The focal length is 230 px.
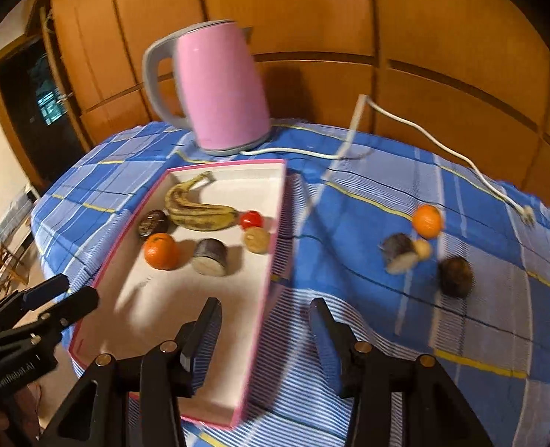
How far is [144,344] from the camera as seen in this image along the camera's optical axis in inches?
6.45

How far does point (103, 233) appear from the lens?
0.284 meters

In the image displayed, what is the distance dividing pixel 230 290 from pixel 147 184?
0.238 metres

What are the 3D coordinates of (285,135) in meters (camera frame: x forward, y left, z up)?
(0.402, -0.019, 0.163)

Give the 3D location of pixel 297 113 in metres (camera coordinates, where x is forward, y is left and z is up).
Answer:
(0.471, -0.052, 0.249)

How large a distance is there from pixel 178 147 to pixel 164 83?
34.6cm

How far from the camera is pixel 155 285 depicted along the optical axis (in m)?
0.210

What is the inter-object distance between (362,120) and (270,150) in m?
0.219

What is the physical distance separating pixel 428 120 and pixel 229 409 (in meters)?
0.519

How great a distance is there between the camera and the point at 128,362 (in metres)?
0.056

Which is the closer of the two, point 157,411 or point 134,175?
point 157,411

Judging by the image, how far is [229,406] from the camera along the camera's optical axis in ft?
0.416

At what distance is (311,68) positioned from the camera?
381 mm

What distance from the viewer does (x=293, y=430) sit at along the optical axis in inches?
4.39

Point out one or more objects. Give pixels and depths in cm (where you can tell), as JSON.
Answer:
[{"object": "pink-rimmed white tray", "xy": [275, 213]}, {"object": "dark fruit", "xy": [454, 277], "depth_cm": 16.8}, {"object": "small tan fruit", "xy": [422, 249], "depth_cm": 19.9}]

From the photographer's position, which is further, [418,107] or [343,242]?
[418,107]

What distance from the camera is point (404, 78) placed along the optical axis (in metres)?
0.309

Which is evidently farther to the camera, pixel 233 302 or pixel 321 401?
pixel 233 302
